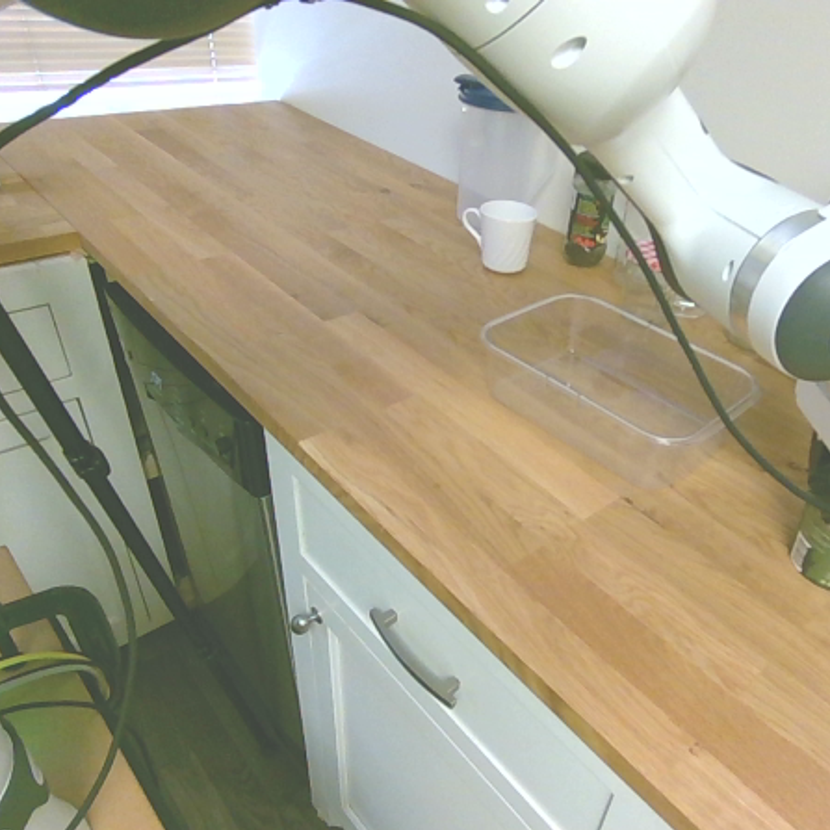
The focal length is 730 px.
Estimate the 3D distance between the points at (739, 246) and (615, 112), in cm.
17.7
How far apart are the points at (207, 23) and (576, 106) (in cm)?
14.5
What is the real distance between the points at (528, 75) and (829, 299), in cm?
21.0
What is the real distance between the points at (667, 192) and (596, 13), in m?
0.206
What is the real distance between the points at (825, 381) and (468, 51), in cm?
27.5
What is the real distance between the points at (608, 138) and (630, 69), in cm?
4.1
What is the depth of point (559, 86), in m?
0.284
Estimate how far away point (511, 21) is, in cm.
26.7
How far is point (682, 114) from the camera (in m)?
0.423
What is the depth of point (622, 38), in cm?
26.8
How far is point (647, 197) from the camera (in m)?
0.454
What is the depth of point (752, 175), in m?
0.476
